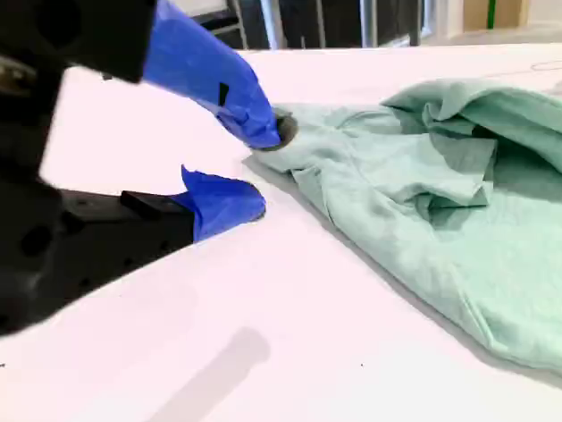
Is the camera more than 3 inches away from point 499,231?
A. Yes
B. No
A
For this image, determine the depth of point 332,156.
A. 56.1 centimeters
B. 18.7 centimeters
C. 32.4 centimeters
B
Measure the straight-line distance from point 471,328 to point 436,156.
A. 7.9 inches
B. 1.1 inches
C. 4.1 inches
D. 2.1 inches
C
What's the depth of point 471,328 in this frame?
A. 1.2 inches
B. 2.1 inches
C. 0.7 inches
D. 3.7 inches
D
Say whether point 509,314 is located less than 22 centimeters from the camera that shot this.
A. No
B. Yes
B
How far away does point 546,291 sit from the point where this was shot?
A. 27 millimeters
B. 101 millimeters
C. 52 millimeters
B
